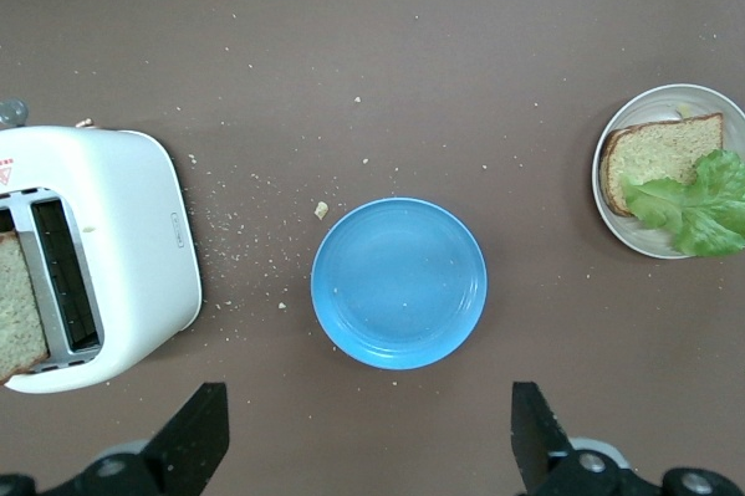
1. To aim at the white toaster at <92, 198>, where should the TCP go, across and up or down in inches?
left by 9.4, then up by 2.1
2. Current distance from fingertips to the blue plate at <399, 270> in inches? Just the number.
15.5
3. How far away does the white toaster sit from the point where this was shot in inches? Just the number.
15.2
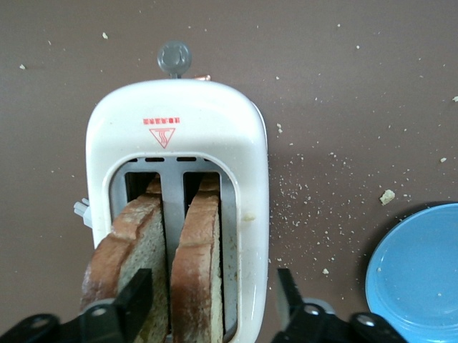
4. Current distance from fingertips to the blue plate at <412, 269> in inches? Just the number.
12.0
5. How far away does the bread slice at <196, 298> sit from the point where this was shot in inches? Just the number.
4.9
